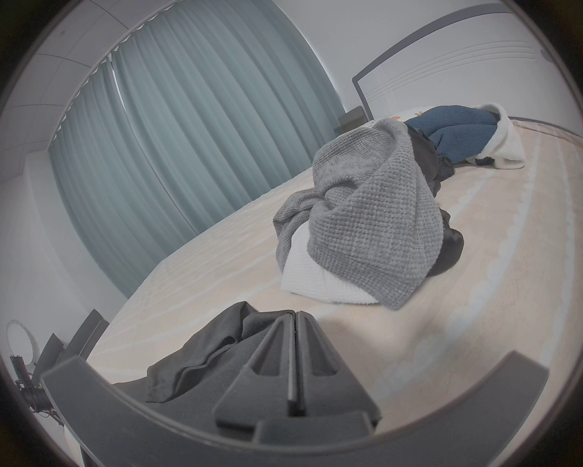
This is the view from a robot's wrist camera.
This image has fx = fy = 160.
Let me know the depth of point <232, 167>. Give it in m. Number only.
1.168
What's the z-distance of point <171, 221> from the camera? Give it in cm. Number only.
122.6
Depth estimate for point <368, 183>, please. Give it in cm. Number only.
8.8
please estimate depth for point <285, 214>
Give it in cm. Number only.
23.7
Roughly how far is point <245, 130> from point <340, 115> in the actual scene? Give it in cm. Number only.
84.6
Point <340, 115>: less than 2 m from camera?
Yep
